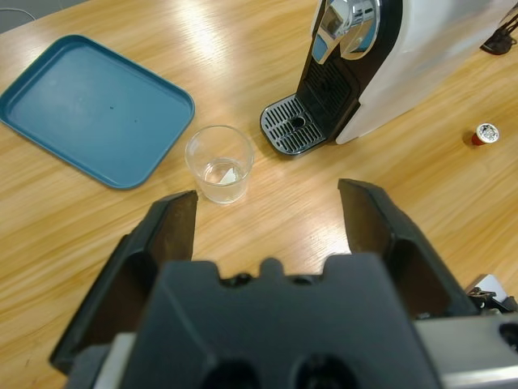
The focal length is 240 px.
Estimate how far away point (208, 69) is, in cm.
37.3
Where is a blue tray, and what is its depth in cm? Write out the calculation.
Pixel: (85, 103)
Edge pixels: (27, 69), (168, 150)
Span in pixels = √((168 - 27)² + (150 - 69)²) = 163 px
True span ≈ 23.8 cm
Depth = focal length × true span / span in pixels = 240 × 23.8 / 163 = 35.0 cm
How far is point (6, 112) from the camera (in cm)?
31.8
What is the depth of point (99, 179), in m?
0.309
